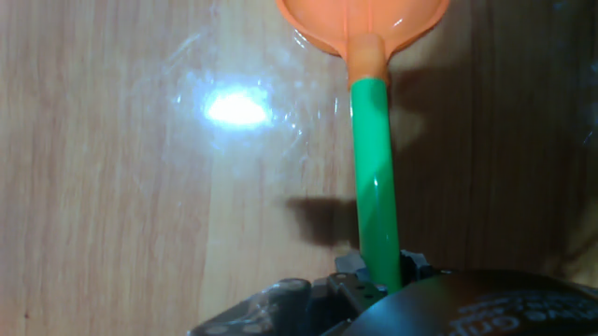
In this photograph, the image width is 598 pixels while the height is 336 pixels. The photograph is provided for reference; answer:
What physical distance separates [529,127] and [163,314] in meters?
0.279

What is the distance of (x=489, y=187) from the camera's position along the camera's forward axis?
0.285 m

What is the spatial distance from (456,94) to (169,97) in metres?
0.186

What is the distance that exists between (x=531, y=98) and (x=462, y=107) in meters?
0.044

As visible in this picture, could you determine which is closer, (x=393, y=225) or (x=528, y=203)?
(x=393, y=225)

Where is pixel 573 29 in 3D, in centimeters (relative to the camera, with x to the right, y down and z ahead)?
(17.0, -9.0, 26.9)

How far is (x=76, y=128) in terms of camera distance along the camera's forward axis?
0.278 meters

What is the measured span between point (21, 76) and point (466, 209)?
0.305 metres

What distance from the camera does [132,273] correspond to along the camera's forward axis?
0.294 meters

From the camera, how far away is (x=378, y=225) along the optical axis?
0.180 meters

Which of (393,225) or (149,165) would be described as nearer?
(393,225)

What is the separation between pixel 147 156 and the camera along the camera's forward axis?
281mm

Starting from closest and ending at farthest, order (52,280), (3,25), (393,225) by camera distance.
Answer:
(393,225), (3,25), (52,280)

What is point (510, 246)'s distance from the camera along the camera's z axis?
29.1 cm

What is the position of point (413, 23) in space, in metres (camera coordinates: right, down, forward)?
(0.057, -0.077, 0.222)

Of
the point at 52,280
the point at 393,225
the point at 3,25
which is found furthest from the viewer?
the point at 52,280

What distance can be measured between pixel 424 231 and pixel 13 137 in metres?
0.281

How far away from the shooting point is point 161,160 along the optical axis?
0.923ft

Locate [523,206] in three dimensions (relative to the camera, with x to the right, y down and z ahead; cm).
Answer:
(14.7, 2.4, 28.7)

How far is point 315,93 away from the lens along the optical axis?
0.901 ft

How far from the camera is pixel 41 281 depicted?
0.294m

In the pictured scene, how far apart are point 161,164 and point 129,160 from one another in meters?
0.021
